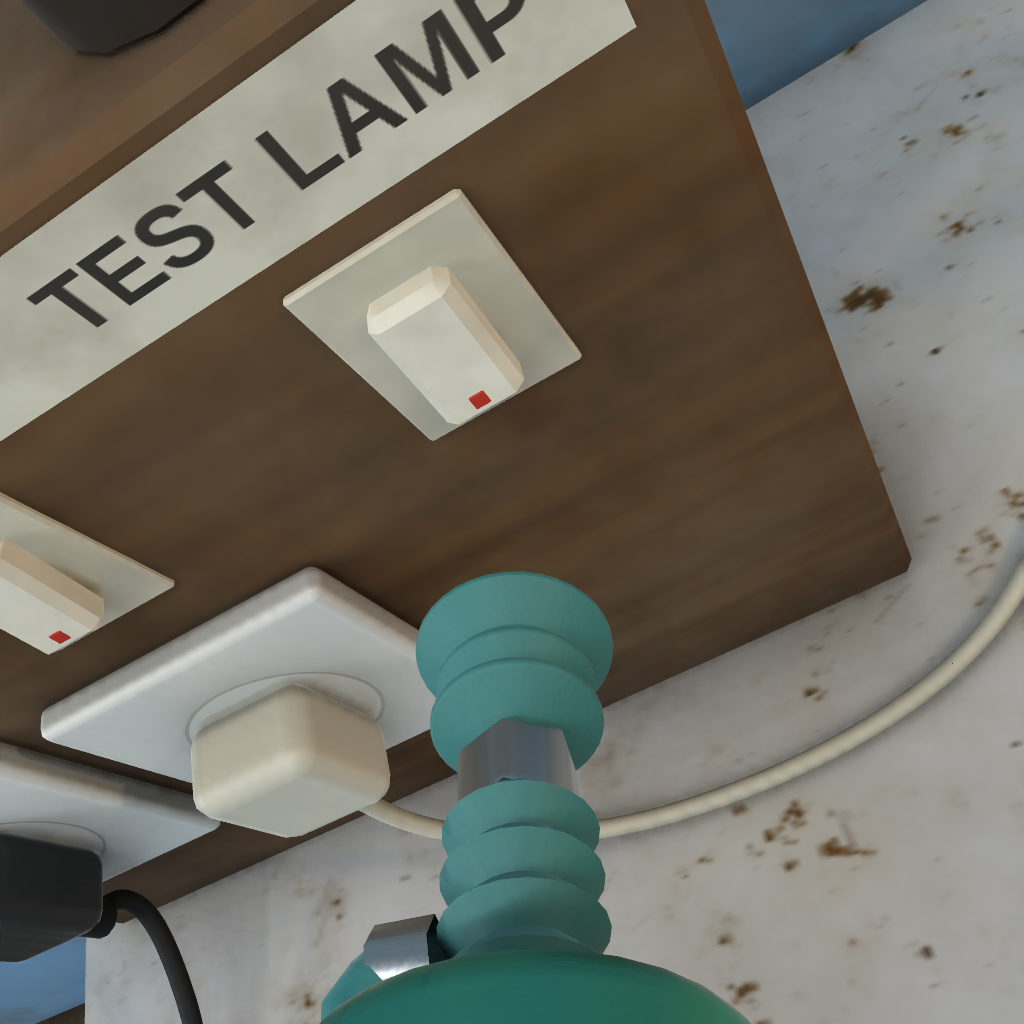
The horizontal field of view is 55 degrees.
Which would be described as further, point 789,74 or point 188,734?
point 789,74

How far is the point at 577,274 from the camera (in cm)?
16.8

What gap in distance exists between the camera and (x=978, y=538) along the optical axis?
0.952ft

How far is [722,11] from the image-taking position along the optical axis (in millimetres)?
395

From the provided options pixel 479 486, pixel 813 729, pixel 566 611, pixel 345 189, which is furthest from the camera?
pixel 813 729

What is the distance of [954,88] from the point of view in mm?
365

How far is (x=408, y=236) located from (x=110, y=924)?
24.3cm

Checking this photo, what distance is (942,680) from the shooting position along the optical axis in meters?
0.273

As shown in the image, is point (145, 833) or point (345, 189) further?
point (145, 833)

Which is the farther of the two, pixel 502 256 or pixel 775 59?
pixel 775 59

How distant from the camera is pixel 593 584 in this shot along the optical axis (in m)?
0.254

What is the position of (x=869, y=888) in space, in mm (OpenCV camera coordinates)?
(97, 102, 264)

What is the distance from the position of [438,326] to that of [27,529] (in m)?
0.090

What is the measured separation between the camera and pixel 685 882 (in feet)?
0.941

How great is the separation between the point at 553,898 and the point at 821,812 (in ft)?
0.709

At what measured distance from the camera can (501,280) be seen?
163mm

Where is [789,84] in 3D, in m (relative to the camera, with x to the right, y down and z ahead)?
(0.115, -0.178, 0.406)

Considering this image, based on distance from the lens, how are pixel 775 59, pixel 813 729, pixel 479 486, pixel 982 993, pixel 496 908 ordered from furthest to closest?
pixel 775 59, pixel 813 729, pixel 982 993, pixel 479 486, pixel 496 908

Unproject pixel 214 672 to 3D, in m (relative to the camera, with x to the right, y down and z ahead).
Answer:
(-0.069, 0.037, 0.226)

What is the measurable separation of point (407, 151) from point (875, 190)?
0.276 meters

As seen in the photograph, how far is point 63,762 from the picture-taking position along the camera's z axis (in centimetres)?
25.8

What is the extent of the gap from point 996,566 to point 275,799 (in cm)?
21.1

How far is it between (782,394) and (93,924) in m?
0.235
